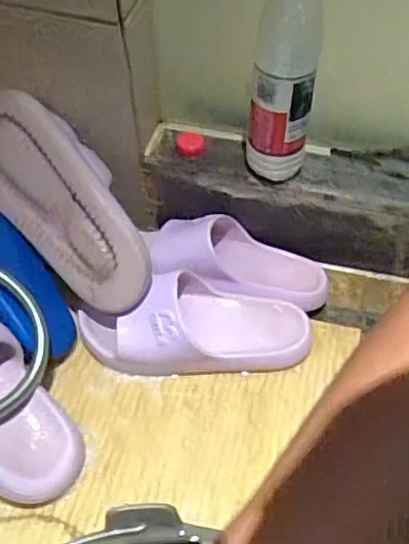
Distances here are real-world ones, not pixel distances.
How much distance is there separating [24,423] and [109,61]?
35.1 cm

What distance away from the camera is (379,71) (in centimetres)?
55.1

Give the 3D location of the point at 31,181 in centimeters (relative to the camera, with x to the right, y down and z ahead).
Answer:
(-17.4, -9.0, 62.7)

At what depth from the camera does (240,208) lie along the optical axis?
693mm

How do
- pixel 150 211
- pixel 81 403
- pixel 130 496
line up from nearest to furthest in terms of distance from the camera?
pixel 130 496, pixel 81 403, pixel 150 211

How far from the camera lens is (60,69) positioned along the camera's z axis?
0.61 meters

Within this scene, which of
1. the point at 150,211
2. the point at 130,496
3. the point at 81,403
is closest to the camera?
the point at 130,496

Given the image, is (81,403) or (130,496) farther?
(81,403)

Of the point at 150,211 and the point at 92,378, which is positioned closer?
the point at 92,378

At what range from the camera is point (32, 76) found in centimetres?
62.4

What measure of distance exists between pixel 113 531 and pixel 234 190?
42.3cm

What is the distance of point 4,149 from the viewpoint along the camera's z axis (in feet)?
2.09

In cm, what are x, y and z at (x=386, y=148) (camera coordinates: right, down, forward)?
(20.1, -13.5, 64.4)

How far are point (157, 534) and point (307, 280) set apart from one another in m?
0.39

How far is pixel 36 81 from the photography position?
24.73 inches

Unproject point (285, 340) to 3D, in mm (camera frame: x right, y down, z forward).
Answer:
(85, 72, 602)

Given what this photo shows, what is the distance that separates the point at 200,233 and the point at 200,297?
3.54 inches

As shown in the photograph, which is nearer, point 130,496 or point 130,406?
point 130,496

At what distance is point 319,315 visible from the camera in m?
0.67

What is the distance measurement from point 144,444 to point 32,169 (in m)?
0.30

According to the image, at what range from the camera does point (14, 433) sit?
21.20 inches

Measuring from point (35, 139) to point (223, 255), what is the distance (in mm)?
233

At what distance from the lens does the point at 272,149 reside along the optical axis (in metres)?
0.61
